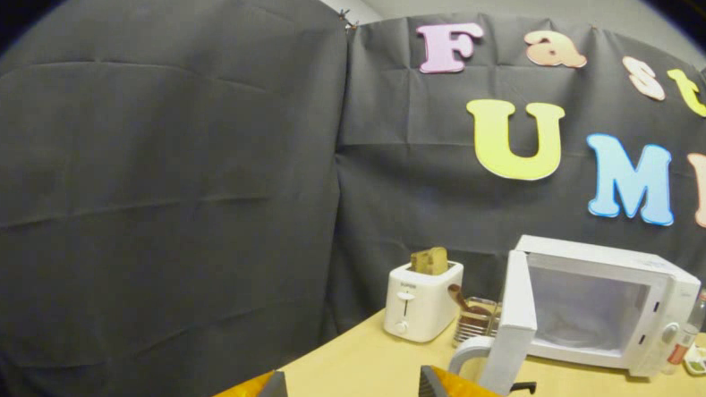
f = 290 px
- Please determine how far apart the surface at (341, 366) and the surface at (341, 215) are. Round it.
- About 74 centimeters.
- The surface at (341, 215) — depth? Round it.
- It's about 114 centimeters away.
- Is the surface at (553, 256) or the surface at (215, 171) the nearer one?
- The surface at (553, 256), it seems.
- Depth-wise, how much farther is the surface at (285, 102) than the surface at (341, 366)? Round it.
- Roughly 44 centimeters.
- Compute the norm of the vector from the surface at (553, 256) to the surface at (191, 202). Round it.
- Approximately 81 centimeters.
